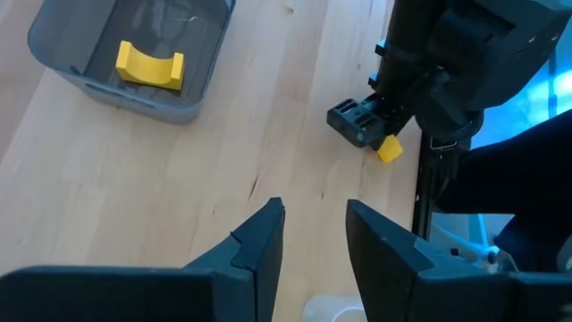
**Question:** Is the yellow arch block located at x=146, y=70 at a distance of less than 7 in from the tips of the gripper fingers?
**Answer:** Nope

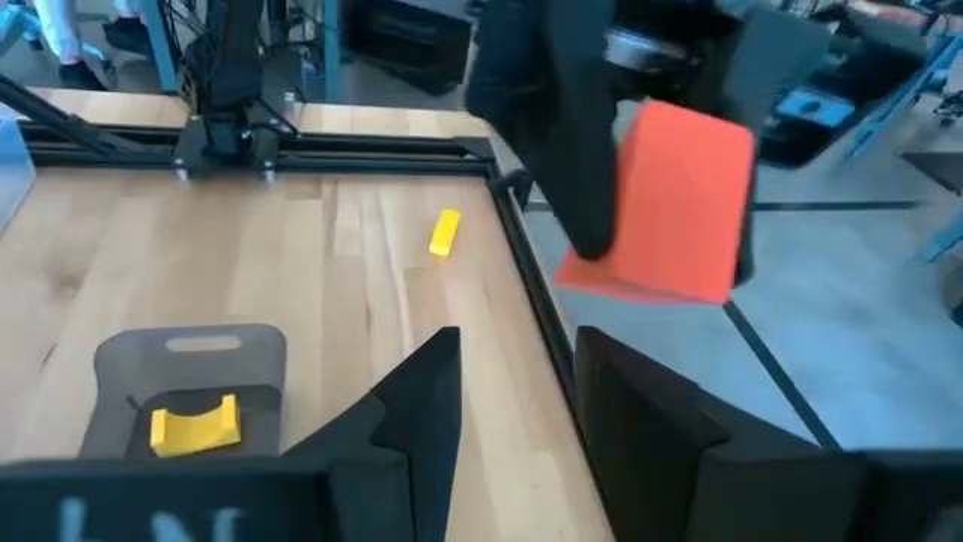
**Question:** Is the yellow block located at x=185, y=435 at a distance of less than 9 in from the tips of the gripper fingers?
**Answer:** Nope

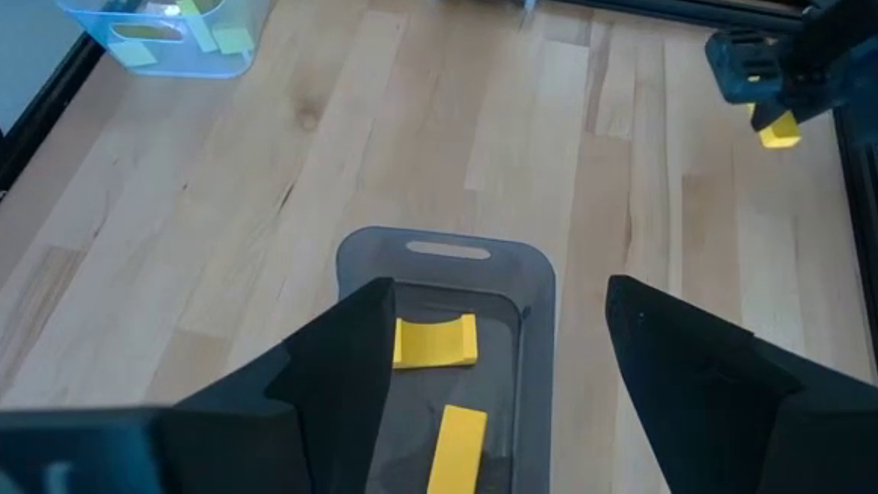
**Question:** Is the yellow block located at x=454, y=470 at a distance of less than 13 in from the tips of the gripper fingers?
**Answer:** Yep

